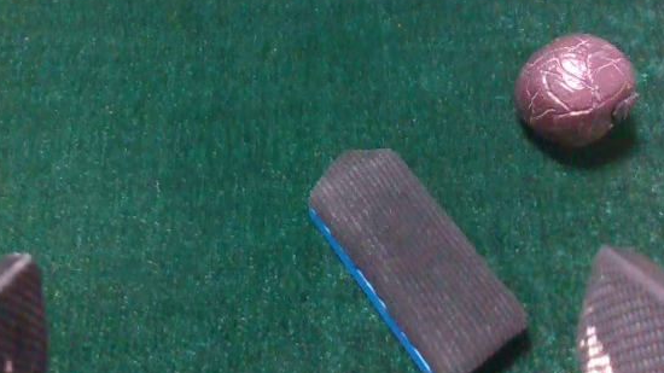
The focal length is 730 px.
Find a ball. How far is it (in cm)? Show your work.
Location: (576, 88)
Edge pixels: (531, 128), (619, 51)
Apparent size = sqrt((619 - 531)^2 + (128 - 51)^2) = 117 px
True size: about 5.9 cm
Distance from the camera = focal length * true size / apparent size = 730 * 5.9 / 117 = 36.8 cm
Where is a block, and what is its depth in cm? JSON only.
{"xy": [414, 264], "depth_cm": 34.2}
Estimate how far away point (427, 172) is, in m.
0.403
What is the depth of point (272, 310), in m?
0.098
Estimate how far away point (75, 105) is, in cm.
41.9
